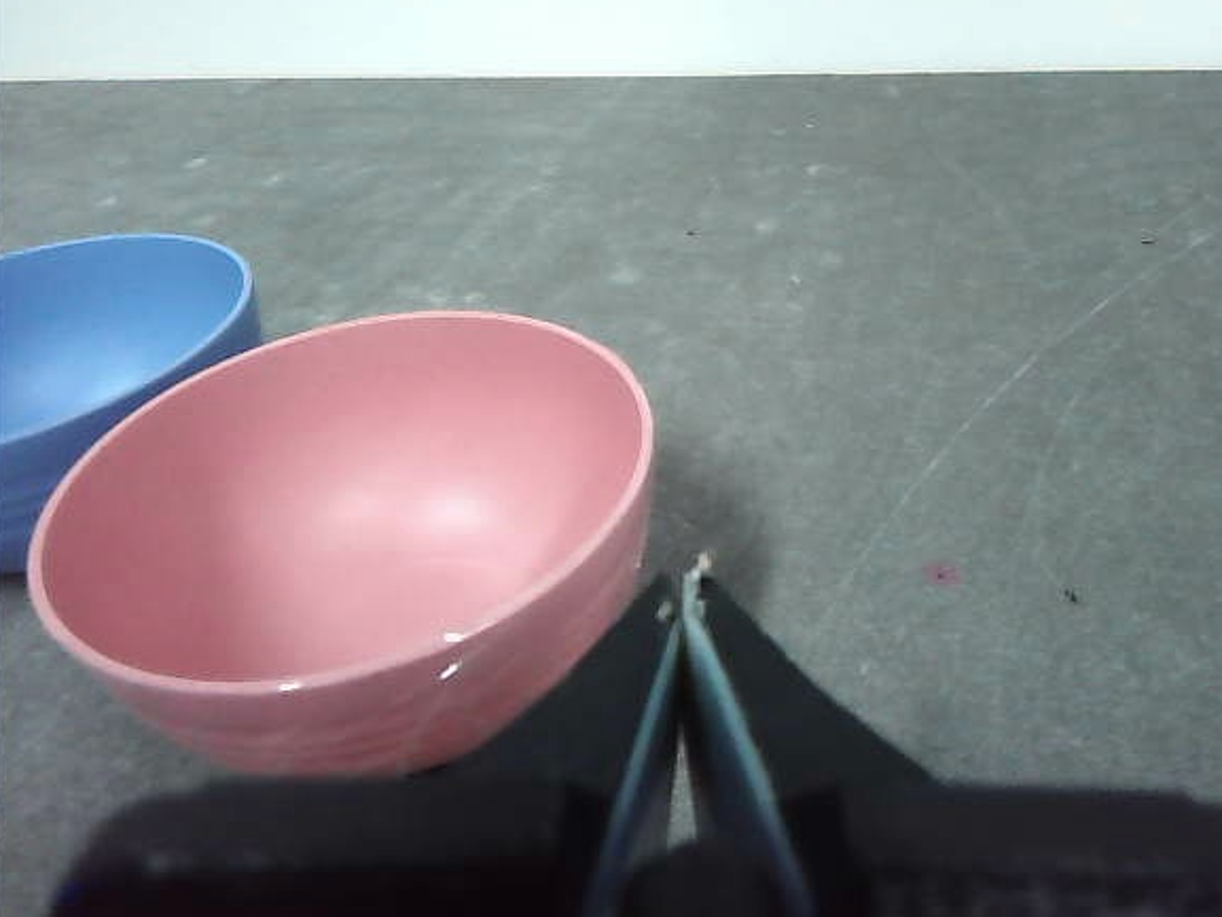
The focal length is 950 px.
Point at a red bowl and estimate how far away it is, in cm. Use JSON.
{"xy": [352, 545], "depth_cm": 28.6}
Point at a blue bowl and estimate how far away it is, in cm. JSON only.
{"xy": [96, 361], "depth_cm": 38.2}
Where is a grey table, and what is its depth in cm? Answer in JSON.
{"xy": [943, 289], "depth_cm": 44.7}
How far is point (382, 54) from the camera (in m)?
0.813
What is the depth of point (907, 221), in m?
0.513
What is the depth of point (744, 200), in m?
0.550
